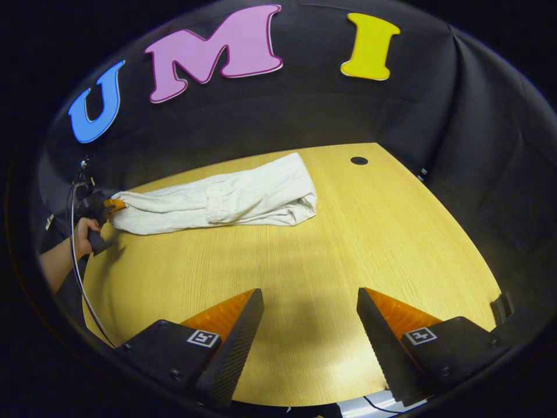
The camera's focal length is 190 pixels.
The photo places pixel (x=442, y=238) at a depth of 27.3cm.
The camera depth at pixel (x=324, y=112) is 48.7cm.
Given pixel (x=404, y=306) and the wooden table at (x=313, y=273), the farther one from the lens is the wooden table at (x=313, y=273).
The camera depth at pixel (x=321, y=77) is 37.3cm.
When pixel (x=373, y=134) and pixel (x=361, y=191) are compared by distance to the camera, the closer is pixel (x=361, y=191).
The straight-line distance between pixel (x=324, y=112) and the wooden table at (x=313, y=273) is 50.4cm.
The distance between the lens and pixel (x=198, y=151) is 56.7cm.
